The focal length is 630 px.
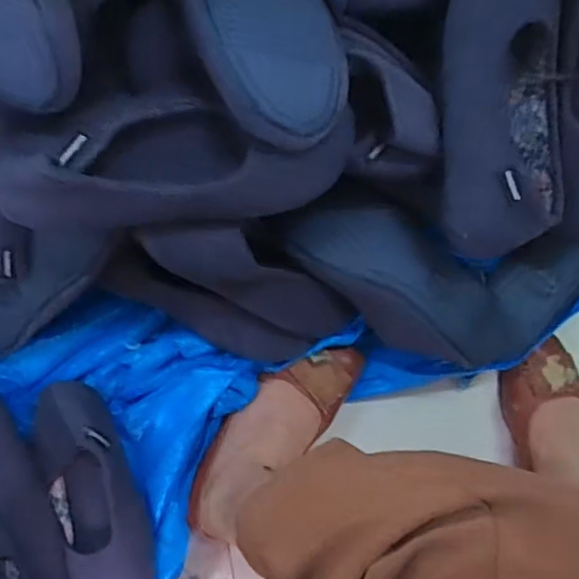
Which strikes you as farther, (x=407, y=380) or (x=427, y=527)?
(x=407, y=380)

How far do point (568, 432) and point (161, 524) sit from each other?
1.443ft

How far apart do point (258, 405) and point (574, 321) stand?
1.168 feet

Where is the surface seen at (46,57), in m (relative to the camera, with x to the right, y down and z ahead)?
(-0.144, -0.134, 0.394)

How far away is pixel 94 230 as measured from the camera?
19.42 inches

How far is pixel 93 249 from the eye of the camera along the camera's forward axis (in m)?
0.517

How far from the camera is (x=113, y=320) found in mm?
626

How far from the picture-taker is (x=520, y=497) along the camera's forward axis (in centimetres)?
28.7

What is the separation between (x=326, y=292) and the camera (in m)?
0.604

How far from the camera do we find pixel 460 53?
0.521m

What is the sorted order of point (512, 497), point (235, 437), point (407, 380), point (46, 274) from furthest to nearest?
point (407, 380) → point (235, 437) → point (46, 274) → point (512, 497)

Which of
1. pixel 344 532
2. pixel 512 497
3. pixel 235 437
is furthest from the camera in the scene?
pixel 235 437

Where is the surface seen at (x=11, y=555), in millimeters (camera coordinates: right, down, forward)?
(-271, 259, 572)

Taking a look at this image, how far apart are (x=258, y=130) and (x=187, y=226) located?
0.089m

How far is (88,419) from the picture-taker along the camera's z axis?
0.611 meters

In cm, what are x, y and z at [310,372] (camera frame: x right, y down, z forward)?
(2.1, 8.7, 64.5)

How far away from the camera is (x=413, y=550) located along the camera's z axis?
0.972 feet

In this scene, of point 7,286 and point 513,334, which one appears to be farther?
point 513,334

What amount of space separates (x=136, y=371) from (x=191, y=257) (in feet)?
0.643

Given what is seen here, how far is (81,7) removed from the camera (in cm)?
41.1

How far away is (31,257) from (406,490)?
1.183 ft

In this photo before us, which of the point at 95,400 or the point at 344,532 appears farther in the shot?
the point at 95,400

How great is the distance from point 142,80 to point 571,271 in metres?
0.422
